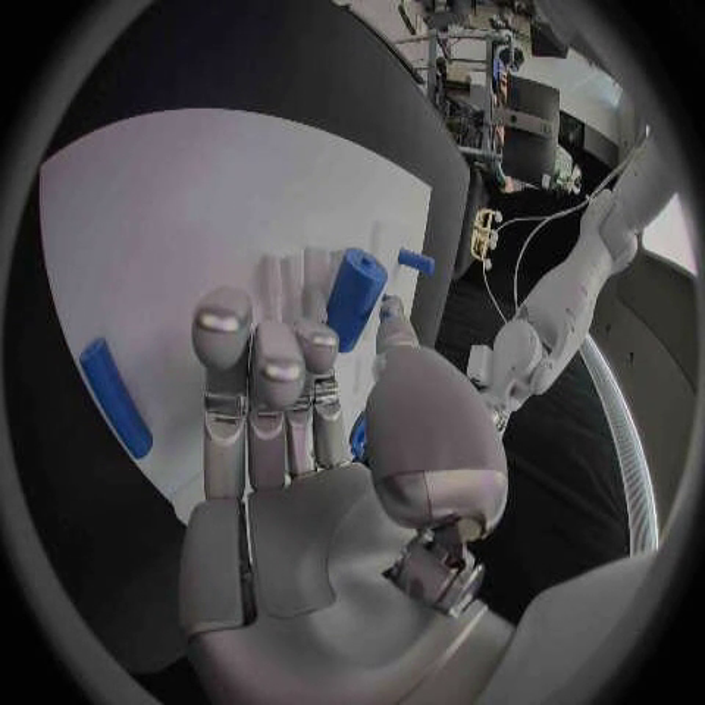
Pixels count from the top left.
Prompt: Identify whichever of the small peg at (416, 263) and the blue cylinder at (353, 298) lies farther from the camera.
Response: The small peg.

Prompt: Estimate the true distance between the blue cylinder at (353, 298) and the small peg at (416, 263). I need it in centimeters.
Response: 11.5 cm.

Prompt: At what distance from the camera does point (334, 291) appear, in centimeters?
Response: 13.7 cm.

